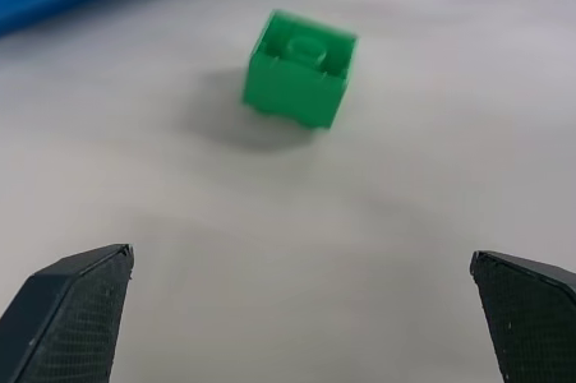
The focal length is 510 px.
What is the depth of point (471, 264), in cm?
10.2
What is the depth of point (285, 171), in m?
0.159
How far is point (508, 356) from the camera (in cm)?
8.7
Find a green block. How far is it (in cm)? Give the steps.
Location: (302, 56)
Opposite edges: (252, 55), (347, 85)
Size in the image = sqrt((347 - 252)^2 + (85 - 55)^2) = 100 px
Physical size: about 3.2 cm
Distance from the camera = focal length * physical size / size in the image = 510 * 3.2 / 100 = 16.3 cm
